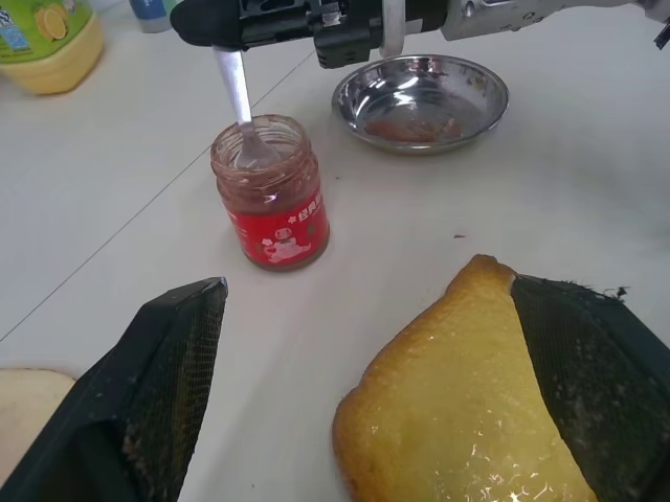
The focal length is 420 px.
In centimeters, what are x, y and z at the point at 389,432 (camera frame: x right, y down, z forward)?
(2.4, 7.2, 17.0)

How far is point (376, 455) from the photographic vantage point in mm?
165

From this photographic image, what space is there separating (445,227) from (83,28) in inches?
18.40

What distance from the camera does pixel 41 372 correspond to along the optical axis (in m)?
0.219

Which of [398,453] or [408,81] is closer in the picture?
[398,453]

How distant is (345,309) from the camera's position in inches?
9.31

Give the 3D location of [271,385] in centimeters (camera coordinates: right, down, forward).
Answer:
(-3.1, 6.6, 21.1)

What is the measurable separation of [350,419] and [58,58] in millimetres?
473

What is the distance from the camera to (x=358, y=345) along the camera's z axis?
220 mm

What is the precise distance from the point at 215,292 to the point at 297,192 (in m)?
0.133

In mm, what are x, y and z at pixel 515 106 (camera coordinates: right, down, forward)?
(158, -130, 349)

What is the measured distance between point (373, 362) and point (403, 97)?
0.257 m

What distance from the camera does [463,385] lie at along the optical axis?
178 mm

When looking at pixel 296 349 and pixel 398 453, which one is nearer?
pixel 398 453

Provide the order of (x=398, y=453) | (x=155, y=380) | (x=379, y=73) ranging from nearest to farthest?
(x=155, y=380) < (x=398, y=453) < (x=379, y=73)

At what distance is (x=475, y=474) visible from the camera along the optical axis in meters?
0.156

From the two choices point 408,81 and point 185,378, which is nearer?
point 185,378

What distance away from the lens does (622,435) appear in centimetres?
6.2

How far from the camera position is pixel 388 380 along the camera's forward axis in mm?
185

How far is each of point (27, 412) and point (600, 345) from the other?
0.248 metres

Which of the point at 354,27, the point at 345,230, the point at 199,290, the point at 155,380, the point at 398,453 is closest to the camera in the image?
the point at 155,380

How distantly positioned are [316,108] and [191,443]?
13.75 inches

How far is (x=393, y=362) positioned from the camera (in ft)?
0.623
